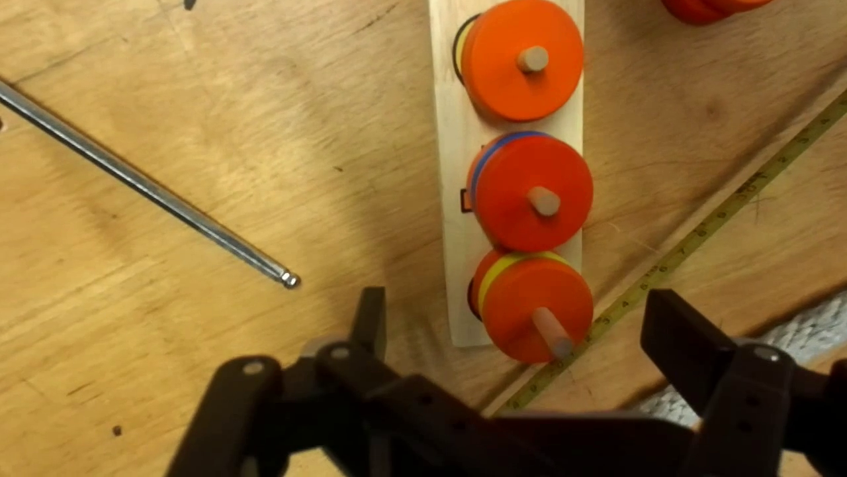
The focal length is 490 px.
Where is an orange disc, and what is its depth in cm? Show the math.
Position in the image: (523, 299)
Edges: (489, 337), (584, 280)
Size in pixels = √((584 − 489)² + (337 − 280)²) = 111 px
True size ≈ 3.7 cm
Distance = focal length × true size / size in pixels = 490 × 3.7 / 111 = 16.3 cm
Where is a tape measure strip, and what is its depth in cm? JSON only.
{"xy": [687, 252], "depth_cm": 19.2}
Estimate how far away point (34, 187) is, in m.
0.19
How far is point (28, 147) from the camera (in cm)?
18.6
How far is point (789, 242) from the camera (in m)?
0.21
